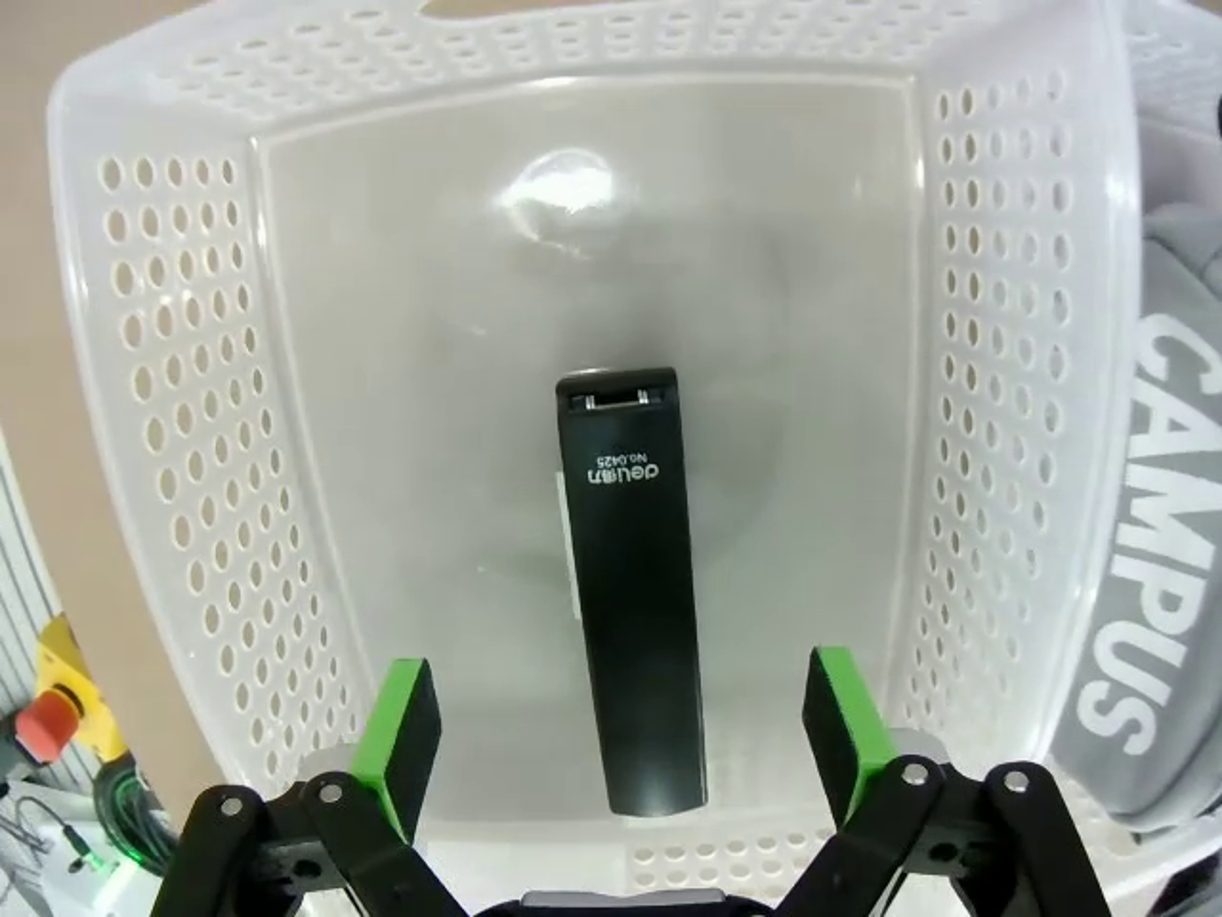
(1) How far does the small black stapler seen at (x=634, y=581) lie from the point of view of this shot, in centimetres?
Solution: 16.2
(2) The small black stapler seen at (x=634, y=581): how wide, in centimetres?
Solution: 2.8
